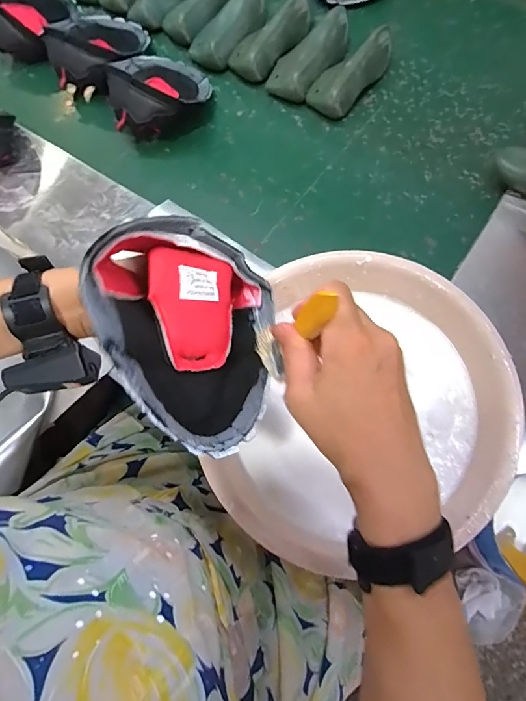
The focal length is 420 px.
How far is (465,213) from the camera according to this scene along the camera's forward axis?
2.024ft

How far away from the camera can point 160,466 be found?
554 mm

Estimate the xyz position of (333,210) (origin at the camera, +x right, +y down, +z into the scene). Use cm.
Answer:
(11.5, -22.4, 64.7)

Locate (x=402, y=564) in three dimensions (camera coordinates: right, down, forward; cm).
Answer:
(7.7, 11.7, 22.5)

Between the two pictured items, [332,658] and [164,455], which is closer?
[332,658]

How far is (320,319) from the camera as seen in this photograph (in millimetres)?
251

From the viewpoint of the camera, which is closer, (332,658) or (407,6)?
(332,658)

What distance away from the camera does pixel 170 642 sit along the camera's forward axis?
254 mm

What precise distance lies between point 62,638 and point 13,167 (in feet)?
2.406

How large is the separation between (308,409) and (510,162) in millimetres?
582

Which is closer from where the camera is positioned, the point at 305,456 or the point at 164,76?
the point at 305,456

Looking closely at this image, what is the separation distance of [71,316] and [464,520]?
375 millimetres

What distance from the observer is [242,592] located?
1.418 ft

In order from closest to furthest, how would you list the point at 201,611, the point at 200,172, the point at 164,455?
the point at 201,611
the point at 164,455
the point at 200,172

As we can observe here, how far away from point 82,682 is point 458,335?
40.9cm

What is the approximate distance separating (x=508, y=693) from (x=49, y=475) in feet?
3.701

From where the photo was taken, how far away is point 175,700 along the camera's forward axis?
0.229m

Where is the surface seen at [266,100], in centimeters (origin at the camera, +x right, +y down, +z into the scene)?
(1.0, -45.6, 74.4)

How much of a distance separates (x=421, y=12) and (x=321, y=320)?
895 mm

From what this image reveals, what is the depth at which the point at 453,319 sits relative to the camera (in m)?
0.430

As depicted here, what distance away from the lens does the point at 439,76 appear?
72.0cm

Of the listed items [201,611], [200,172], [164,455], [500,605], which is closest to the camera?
[201,611]

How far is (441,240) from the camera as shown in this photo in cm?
60.1
